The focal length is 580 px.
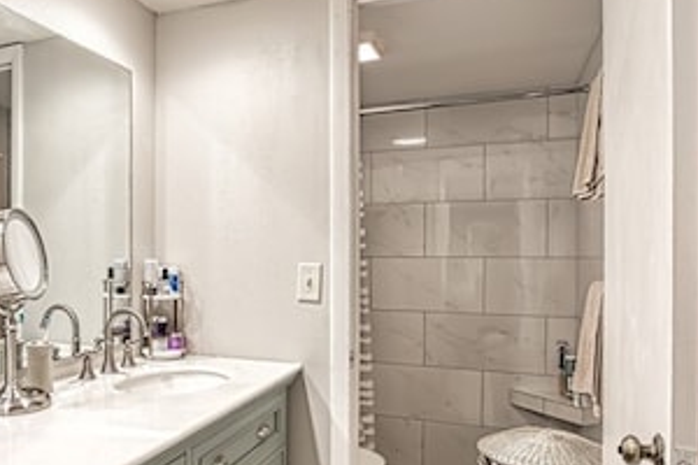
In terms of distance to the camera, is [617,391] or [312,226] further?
[312,226]

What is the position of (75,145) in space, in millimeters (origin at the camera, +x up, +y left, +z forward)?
(278, 869, 1698)

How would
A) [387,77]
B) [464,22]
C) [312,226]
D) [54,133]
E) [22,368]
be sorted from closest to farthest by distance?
[22,368]
[54,133]
[312,226]
[464,22]
[387,77]

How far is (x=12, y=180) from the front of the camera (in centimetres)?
143

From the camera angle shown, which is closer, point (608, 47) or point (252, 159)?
point (608, 47)

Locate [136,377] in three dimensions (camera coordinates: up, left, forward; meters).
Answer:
(-0.45, 0.66, 1.64)

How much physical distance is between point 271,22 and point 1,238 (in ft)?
3.85

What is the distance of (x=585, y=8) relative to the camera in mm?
2393

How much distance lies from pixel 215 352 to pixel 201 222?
1.54 feet

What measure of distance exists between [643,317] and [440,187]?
2.17 meters

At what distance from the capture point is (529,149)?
3245mm

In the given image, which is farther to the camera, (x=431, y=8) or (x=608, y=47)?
(x=431, y=8)

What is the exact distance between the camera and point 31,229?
1.35 metres

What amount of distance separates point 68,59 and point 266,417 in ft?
4.03

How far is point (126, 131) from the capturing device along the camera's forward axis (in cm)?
192

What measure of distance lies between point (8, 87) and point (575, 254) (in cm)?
268

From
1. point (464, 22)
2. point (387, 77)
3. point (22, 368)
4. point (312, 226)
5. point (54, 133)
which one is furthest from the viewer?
point (387, 77)

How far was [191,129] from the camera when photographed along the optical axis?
2039 mm

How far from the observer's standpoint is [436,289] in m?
3.31

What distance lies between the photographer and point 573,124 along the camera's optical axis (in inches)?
126

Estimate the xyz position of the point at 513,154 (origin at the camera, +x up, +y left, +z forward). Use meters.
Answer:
(0.38, -0.77, 3.26)

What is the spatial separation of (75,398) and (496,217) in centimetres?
243

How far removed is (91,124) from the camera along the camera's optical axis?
69.5 inches
